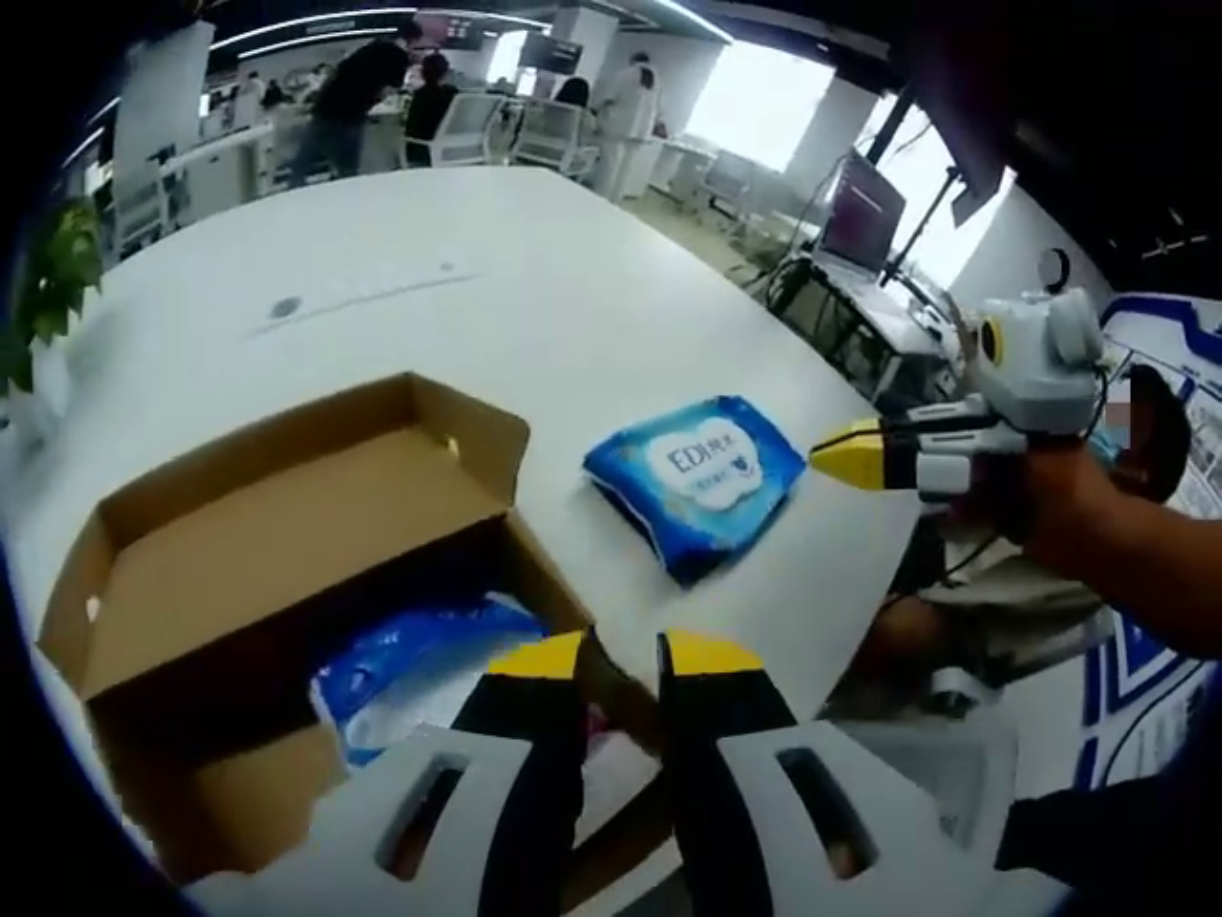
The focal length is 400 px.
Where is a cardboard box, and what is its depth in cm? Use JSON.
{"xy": [354, 507], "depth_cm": 17.1}
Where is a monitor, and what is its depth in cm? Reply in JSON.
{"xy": [863, 211], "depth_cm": 60.0}
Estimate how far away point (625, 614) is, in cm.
24.8
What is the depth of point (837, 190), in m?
0.537
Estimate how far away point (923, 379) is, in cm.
178.3
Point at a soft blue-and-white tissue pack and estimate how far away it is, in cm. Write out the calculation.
Pixel: (697, 476)
Edge pixels: (655, 419), (755, 539)
Apparent size = √((755 − 655)² + (539 − 419)²) = 156 px
Real size ≈ 12.0 cm
Distance = focal length × real size ÷ apparent size = 400 × 12.0 ÷ 156 = 30.8 cm
